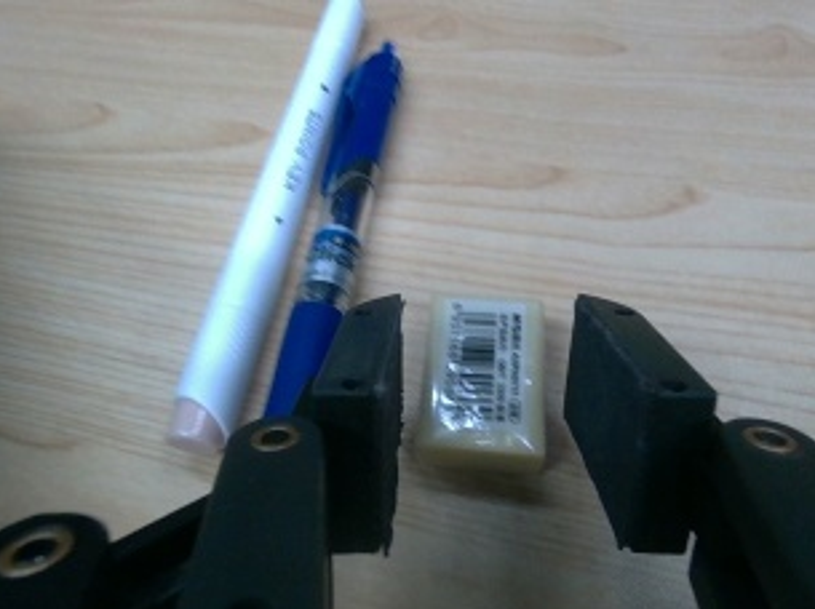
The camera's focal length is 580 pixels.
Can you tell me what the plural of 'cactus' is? Cacti or cactuses
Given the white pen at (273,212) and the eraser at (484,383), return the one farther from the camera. The white pen is further away.
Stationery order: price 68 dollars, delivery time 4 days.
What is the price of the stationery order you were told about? The stationery order costs 68 dollars.
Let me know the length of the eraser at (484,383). Looks like 3.4 centimetres.
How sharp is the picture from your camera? Somewhat soft and blurry
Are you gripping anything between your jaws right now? No, nothing is gripped yet
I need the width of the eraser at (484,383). I'd say 2.1 centimetres.
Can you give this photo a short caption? Open gripper around a small block, beside pens
